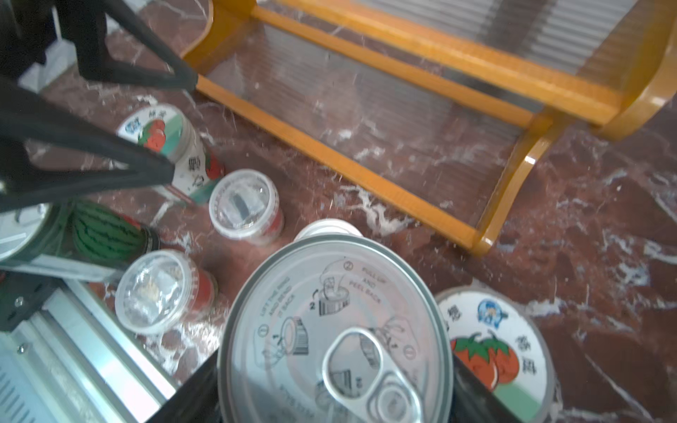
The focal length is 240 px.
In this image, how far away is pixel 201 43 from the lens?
14.93 inches

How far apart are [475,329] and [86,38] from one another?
0.322 meters

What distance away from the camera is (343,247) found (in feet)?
0.309

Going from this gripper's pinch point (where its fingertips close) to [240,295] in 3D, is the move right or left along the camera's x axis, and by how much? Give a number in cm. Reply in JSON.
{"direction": "left", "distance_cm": 3.4}

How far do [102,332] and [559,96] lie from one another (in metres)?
0.452

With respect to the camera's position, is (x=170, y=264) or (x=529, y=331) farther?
(x=170, y=264)

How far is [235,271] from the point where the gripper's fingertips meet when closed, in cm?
21.7

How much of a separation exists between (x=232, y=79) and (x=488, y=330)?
1.493 feet

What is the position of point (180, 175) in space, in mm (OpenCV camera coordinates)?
(-168, -40, 266)

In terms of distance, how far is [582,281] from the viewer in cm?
24.2

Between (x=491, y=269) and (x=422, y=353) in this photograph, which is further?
(x=491, y=269)

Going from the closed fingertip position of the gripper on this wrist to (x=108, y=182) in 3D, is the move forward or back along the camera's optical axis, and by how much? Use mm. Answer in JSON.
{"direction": "forward", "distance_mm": 32}

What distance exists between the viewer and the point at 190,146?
0.263 metres

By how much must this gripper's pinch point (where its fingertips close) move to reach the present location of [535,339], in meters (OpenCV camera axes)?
(0.134, 0.026, 0.061)

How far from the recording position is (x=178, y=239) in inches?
11.91

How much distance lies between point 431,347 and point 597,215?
32.7 centimetres

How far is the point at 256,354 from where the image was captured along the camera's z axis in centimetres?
8.0

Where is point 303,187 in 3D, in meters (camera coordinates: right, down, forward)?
(-0.036, -0.032, 0.313)

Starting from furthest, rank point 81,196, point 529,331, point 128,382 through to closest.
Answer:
point 128,382
point 529,331
point 81,196

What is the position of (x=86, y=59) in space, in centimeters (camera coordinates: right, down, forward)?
(-17.4, -10.3, 16.9)

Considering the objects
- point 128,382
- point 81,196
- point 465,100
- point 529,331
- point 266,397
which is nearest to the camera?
point 266,397

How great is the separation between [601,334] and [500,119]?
24.3 cm

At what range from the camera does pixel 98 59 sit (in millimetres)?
171

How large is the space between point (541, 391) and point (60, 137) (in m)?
0.282

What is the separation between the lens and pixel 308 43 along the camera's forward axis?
409 millimetres

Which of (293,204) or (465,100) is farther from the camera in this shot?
(465,100)

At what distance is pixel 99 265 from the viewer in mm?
237
